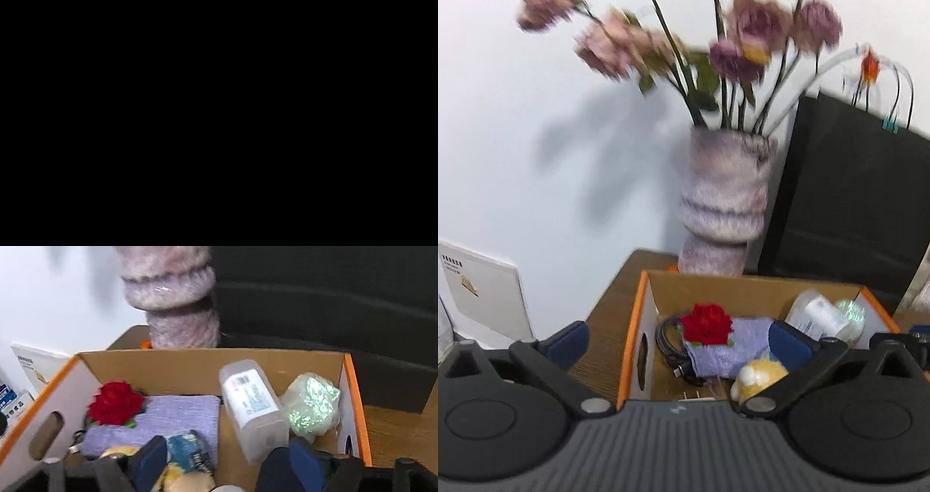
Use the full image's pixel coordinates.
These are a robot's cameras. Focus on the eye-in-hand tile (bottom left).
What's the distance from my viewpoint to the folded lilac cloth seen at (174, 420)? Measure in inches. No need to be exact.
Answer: Its depth is about 12 in.
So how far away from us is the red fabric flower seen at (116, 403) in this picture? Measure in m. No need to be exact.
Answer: Depth: 0.29 m.
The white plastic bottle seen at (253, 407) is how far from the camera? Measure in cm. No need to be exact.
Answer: It's roughly 25 cm from the lens.
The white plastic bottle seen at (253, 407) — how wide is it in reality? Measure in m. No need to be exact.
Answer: Something like 0.04 m.
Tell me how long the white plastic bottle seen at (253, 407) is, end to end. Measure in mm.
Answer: It's 92 mm long.
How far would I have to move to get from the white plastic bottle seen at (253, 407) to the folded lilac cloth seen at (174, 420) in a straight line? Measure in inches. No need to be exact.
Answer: I get 4 in.
